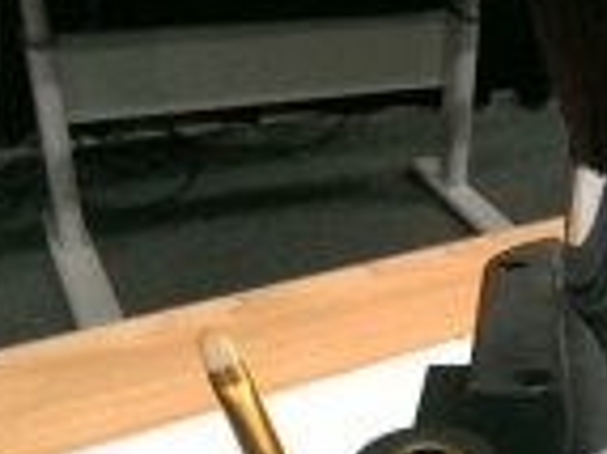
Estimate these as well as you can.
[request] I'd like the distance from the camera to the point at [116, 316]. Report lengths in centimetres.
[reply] 160.1 cm
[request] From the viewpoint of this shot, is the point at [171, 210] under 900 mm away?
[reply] no
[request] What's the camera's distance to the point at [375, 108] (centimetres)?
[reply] 230.8 cm
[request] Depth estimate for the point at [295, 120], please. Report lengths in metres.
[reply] 2.230 m
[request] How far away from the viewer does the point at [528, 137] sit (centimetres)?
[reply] 227.7 cm
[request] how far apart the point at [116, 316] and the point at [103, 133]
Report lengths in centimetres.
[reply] 58.6 cm
